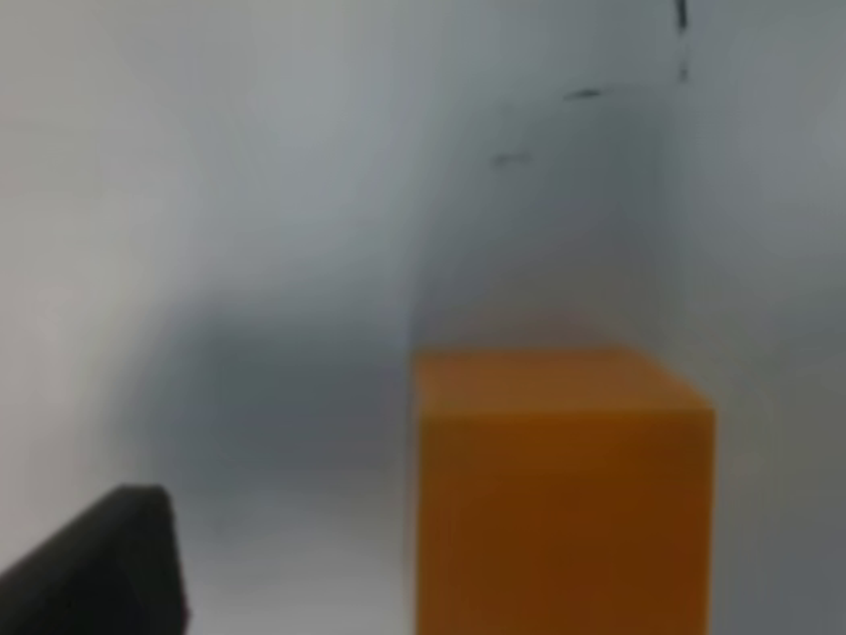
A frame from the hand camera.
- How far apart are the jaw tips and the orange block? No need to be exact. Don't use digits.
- One centimetre
